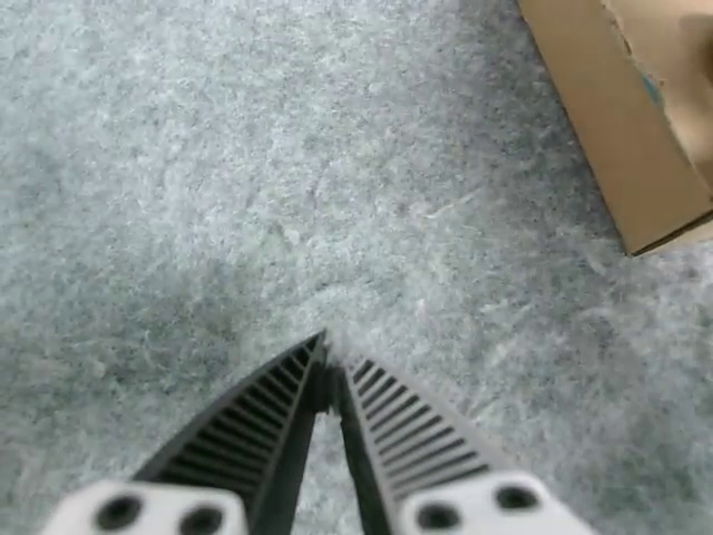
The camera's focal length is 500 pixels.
If you measured from the camera, would pixel (498, 473) or pixel (378, 378) be closer?
Answer:
pixel (498, 473)
depth from camera for pixel (425, 460)
Answer:
roughly 8.6 cm
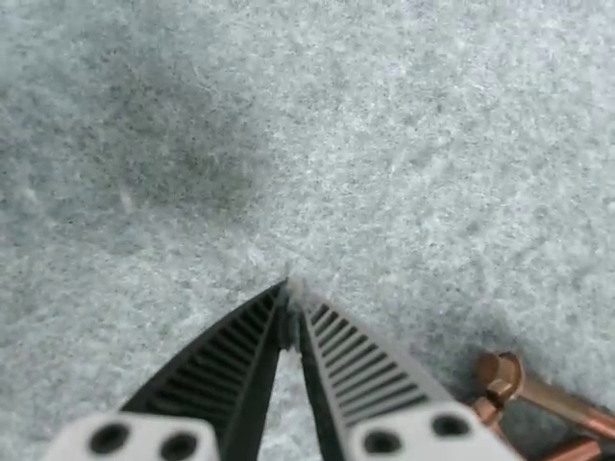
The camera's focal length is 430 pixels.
If you measured from the camera, would pixel (583, 253) or pixel (74, 227) be closer?
Answer:
pixel (74, 227)
depth from camera for pixel (423, 127)
Answer:
roughly 19.1 cm
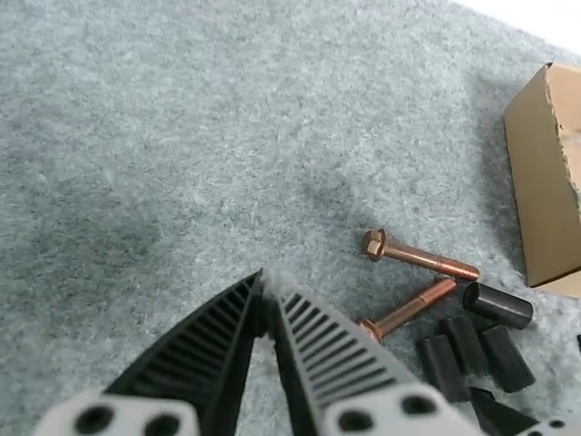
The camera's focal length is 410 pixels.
If you measured from the camera, would pixel (507, 158) or pixel (46, 101) be closer?
Answer:
pixel (46, 101)
depth from camera for pixel (280, 44)
Answer:
roughly 32.0 cm
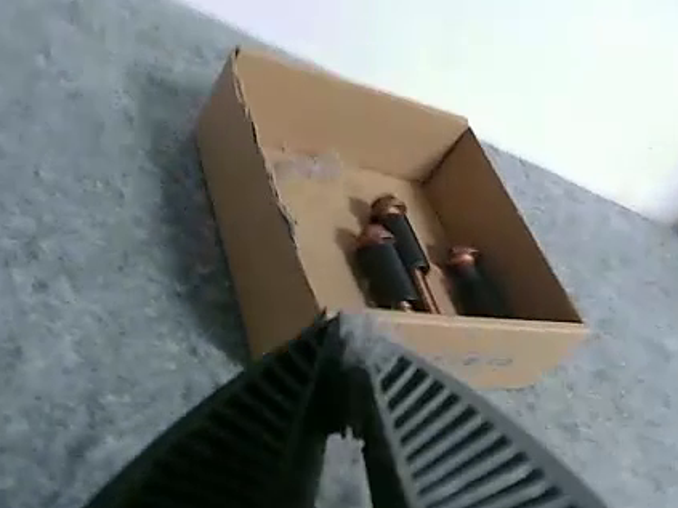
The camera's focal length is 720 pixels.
If you measured from the camera, would pixel (101, 196) or pixel (548, 44) be closer?
Answer:
pixel (101, 196)
depth from camera for pixel (313, 161)
Answer:
roughly 39.3 cm
